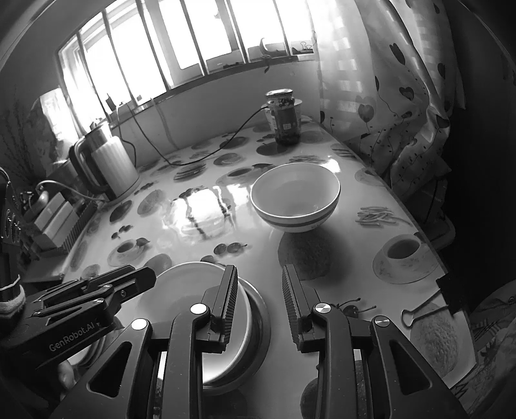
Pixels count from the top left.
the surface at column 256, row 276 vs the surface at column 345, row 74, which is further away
The surface at column 345, row 74.

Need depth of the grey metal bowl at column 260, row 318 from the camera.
0.155m.

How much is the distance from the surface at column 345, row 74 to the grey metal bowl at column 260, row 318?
0.568m.

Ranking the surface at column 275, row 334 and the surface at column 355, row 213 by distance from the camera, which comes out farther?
The surface at column 355, row 213.

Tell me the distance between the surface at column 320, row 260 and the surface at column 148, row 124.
0.712m.

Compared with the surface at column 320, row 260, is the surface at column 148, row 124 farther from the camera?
Yes.

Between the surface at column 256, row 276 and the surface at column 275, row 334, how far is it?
0.077m.

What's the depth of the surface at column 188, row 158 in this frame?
0.573m.

